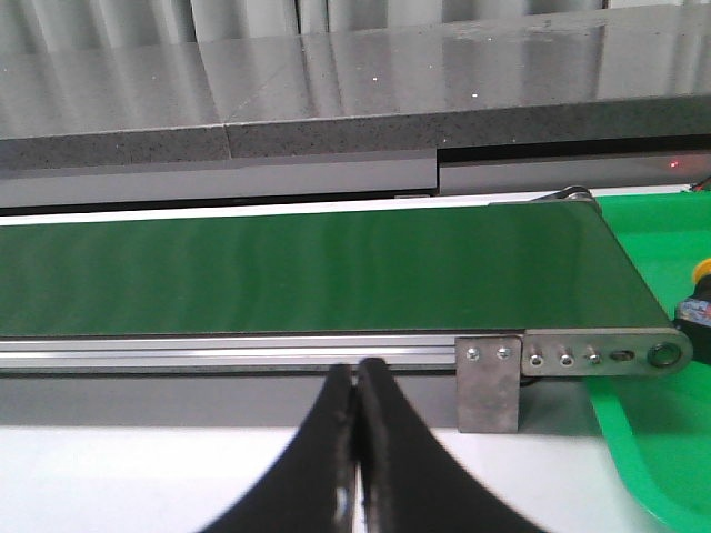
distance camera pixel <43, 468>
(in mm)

328 millimetres

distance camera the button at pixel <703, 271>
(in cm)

39.4 centimetres

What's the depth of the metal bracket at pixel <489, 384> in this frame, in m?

0.302 metres

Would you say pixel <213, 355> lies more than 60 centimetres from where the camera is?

no

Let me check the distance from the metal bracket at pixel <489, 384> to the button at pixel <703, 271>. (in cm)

20.7 centimetres

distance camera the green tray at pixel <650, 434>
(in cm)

30.5 centimetres

